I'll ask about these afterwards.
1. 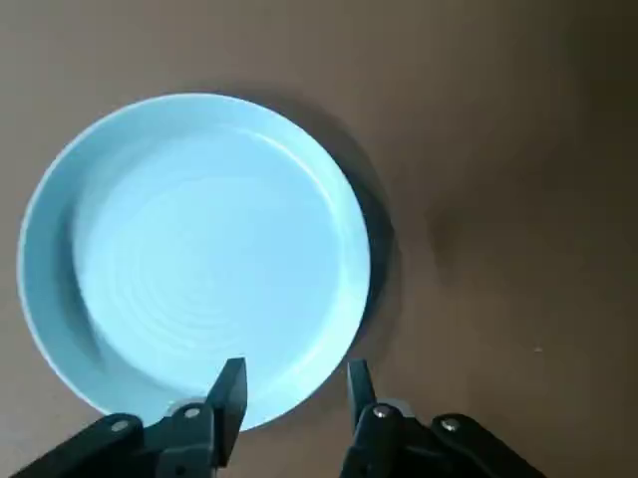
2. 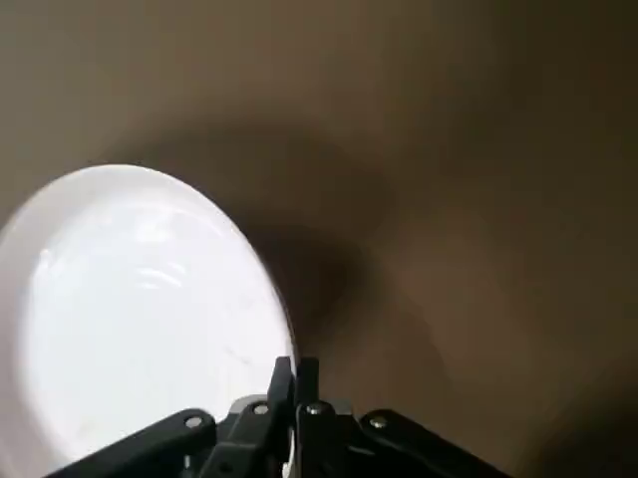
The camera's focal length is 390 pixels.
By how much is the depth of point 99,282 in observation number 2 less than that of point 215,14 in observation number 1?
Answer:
3.6 cm.
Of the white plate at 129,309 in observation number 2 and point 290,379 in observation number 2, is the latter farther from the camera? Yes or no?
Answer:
No.
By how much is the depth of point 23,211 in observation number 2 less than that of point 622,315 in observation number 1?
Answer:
7.3 cm.
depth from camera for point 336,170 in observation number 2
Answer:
21.4 cm.
